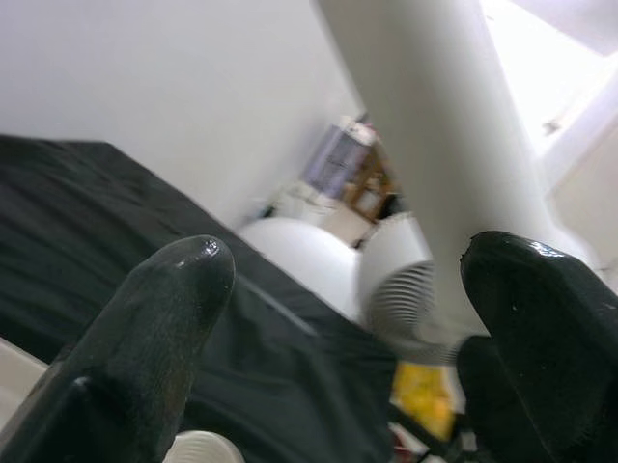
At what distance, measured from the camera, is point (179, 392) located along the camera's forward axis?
0.229 ft

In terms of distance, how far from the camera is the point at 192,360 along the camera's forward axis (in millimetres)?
76

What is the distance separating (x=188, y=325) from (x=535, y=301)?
64 mm

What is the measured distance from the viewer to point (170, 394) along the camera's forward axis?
0.217 ft

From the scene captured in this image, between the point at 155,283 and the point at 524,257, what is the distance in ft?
0.232

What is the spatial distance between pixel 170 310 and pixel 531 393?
6.8cm

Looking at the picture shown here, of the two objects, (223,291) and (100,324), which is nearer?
(100,324)

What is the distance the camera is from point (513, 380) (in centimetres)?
7.9

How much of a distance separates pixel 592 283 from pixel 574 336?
0.039ft

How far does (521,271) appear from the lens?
0.077 m

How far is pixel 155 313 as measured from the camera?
2.54 inches

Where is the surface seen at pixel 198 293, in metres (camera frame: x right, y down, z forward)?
(-0.023, 0.012, 0.078)

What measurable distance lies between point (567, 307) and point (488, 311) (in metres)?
0.024

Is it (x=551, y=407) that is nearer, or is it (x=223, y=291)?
(x=551, y=407)

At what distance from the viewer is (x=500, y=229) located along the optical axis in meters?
0.101

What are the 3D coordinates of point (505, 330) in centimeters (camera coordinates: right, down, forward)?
(4.0, 2.0, 8.1)

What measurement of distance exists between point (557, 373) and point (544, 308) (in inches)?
0.44

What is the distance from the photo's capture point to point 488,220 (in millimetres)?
102

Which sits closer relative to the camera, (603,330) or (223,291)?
(603,330)

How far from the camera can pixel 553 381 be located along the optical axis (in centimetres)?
6.8

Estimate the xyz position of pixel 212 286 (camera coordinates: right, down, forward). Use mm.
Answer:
(-22, 11, 85)
